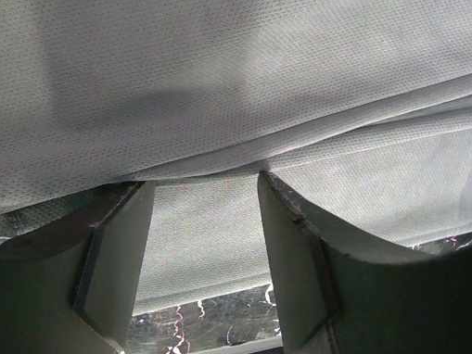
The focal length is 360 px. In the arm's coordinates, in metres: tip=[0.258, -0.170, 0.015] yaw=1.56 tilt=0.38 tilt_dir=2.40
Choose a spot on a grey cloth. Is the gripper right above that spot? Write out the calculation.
Grey cloth: pixel (97, 47)
Where the gripper would land: (200, 176)
Error right in the image ≈ -0.034 m
Error up in the image ≈ 0.059 m
Image right, in the arm's axes = (cos(yaw), sin(yaw)) = (cos(1.56), sin(1.56)) = (0.011, 1.000)
Image up, in the arm's axes = (-sin(yaw), cos(yaw)) = (-1.000, 0.011)
Move = error right × image right + error up × image up = -0.034 × (0.011, 1.000) + 0.059 × (-1.000, 0.011) = (-0.059, -0.033) m
Target = tip + move = (0.258, -0.170) + (-0.059, -0.033) = (0.199, -0.203) m
Distance to move = √((-0.059)² + (-0.033)²) = 0.068 m
Lined up (within 0.02 m)? 0.068 ≥ 0.02, so no
